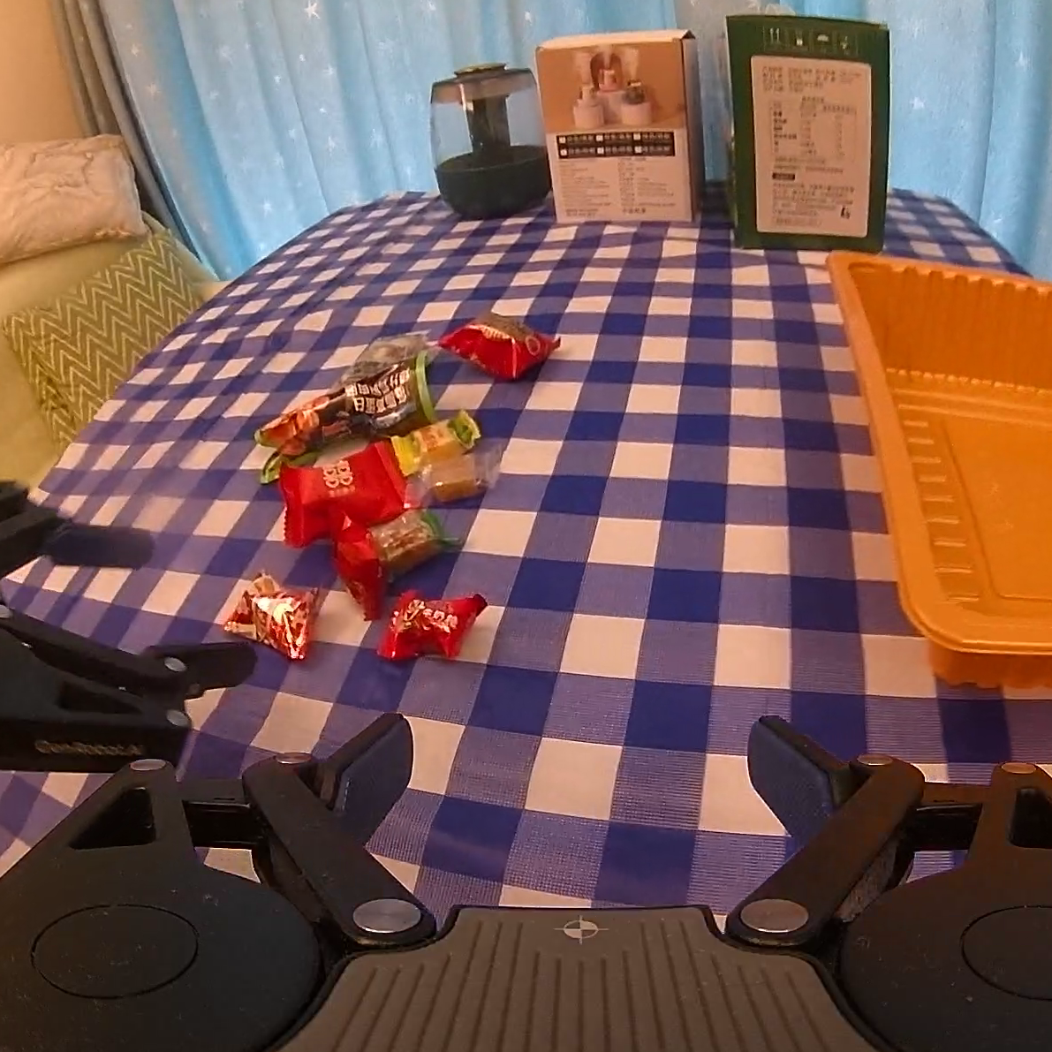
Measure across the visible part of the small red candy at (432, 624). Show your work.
Real size ~ 2.2 cm
Opposite edges: (432, 656), (433, 599)
Apparent size = sqrt((433 - 432)**2 + (656 - 599)**2) = 57 px
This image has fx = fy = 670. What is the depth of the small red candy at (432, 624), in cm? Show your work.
Distance from the camera = focal length * real size / apparent size = 670 * 2.2 / 57 = 25.9 cm
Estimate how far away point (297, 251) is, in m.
0.65
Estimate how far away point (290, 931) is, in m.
0.05
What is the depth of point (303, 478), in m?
0.29
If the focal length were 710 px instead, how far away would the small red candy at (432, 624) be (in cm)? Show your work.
Distance from the camera = focal length * real size / apparent size = 710 * 2.2 / 57 = 27.4 cm
